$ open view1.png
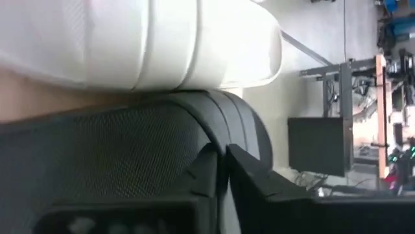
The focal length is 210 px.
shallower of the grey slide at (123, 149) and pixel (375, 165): The grey slide at (123, 149).
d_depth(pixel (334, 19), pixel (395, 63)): 1.28 m.
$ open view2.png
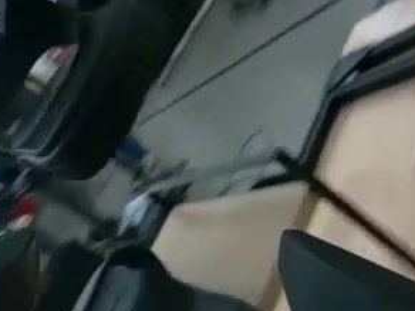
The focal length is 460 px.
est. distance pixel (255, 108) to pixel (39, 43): 2.87 m.
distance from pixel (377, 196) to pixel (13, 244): 0.46 m.
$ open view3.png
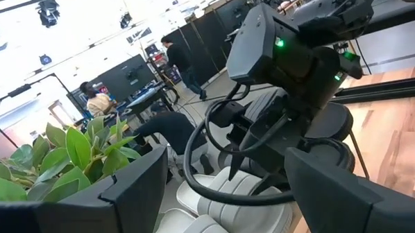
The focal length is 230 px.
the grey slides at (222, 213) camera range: 0.31 m.
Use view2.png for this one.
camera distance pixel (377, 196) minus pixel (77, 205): -2.81 m.
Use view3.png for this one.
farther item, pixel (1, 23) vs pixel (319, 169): Pixel (1, 23).
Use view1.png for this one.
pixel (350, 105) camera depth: 2.33 m.
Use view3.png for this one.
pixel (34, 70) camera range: 3.52 m.
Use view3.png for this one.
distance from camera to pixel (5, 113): 2.94 m.
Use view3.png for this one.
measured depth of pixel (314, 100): 0.24 m.
